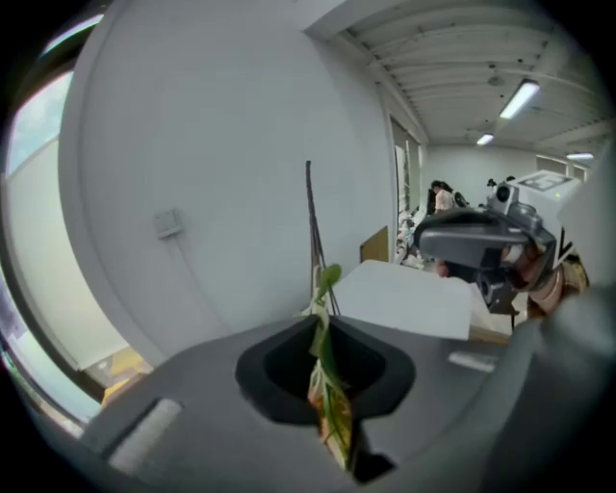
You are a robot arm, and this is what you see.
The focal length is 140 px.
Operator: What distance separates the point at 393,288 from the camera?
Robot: Roughly 60.5 cm.
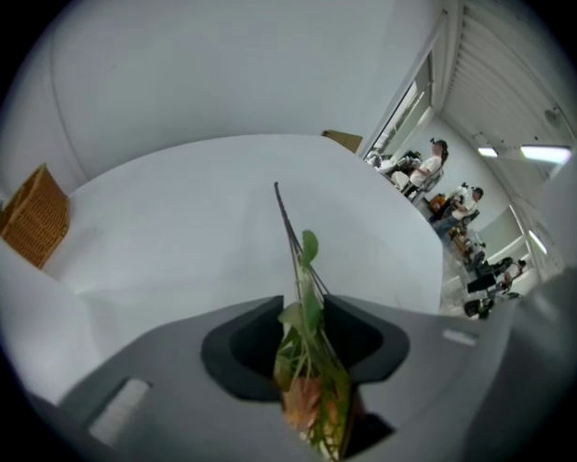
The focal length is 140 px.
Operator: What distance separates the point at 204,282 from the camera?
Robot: Roughly 14.4 cm.
